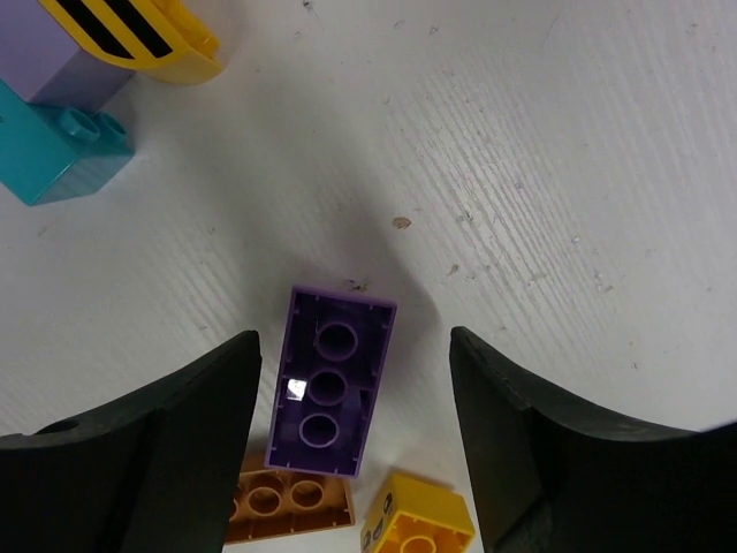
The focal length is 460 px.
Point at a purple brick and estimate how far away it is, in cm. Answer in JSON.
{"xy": [336, 339], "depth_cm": 14.1}
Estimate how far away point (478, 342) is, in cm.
12.7
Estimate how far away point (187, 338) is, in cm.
15.8
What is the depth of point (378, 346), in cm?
14.0
